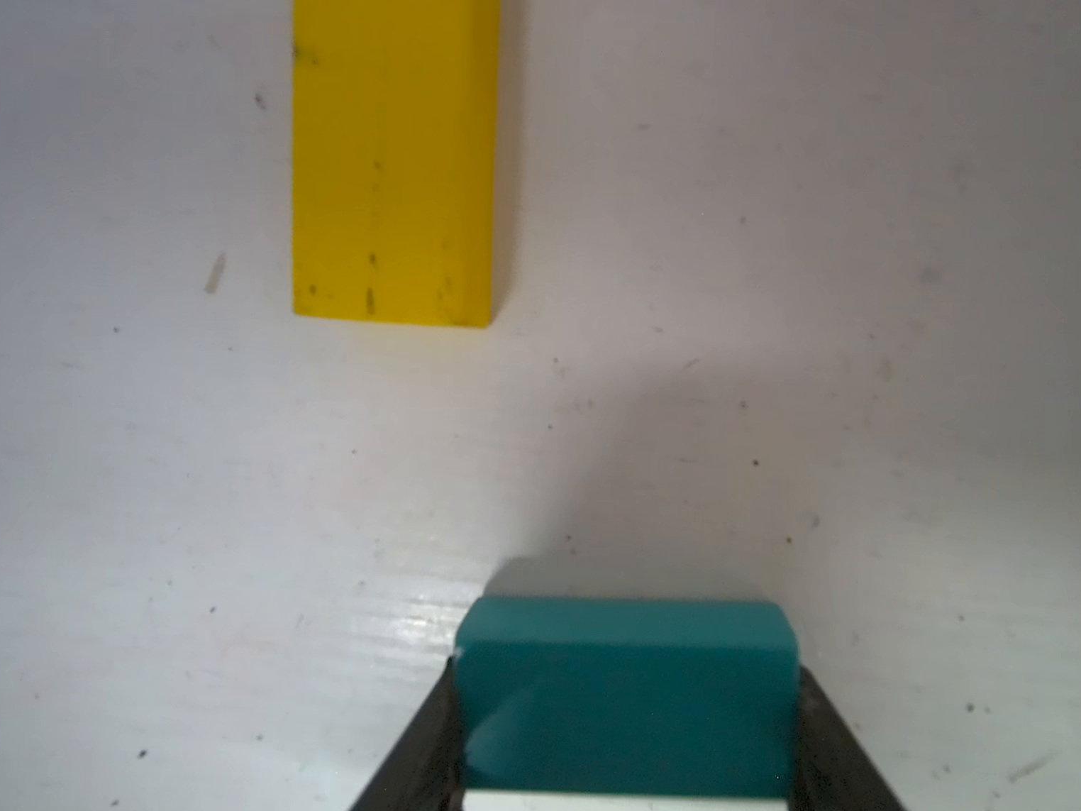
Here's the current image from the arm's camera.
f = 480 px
how big is the teal block at (611, 696) lengthwise
Use mm.
Looks like 57 millimetres.
Can you measure the teal block at (611, 696) to the yellow block at (394, 63)? Use mm.
That's roughly 100 millimetres.
